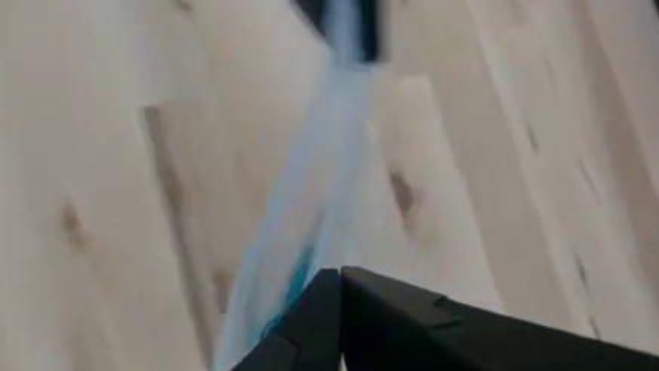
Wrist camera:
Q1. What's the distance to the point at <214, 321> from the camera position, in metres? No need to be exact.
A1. 0.26m

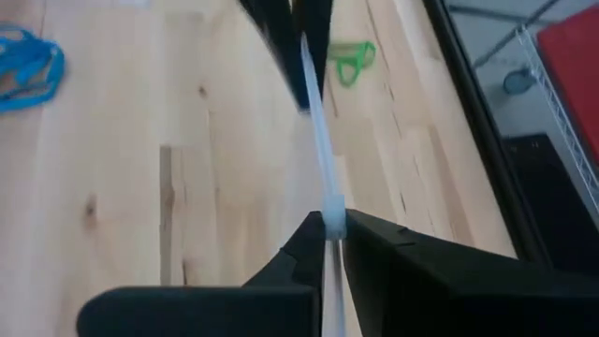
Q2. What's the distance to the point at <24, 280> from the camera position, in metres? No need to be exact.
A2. 0.21m

